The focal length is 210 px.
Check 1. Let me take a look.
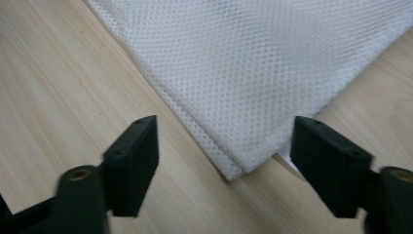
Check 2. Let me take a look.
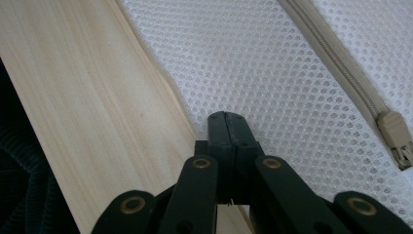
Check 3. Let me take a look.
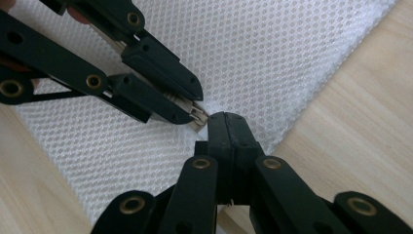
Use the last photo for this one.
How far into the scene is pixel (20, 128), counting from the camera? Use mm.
136 millimetres
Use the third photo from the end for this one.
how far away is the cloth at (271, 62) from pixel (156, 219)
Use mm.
137 millimetres
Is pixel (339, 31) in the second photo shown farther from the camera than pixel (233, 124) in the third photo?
yes
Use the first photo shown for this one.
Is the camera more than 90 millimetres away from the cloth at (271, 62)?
yes
